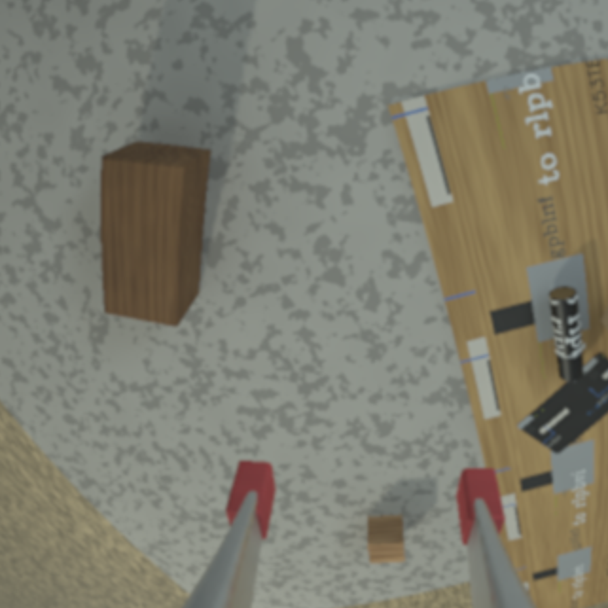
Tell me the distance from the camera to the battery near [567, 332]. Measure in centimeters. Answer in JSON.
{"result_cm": 28.0}
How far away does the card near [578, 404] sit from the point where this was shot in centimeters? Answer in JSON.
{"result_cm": 32.4}
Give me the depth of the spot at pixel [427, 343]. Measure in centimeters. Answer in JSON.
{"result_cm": 31.9}
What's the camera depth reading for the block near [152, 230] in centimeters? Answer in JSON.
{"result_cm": 25.4}
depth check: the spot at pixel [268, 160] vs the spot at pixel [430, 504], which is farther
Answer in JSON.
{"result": "spot at pixel [430, 504]"}
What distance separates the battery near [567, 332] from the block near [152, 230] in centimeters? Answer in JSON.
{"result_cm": 25.2}
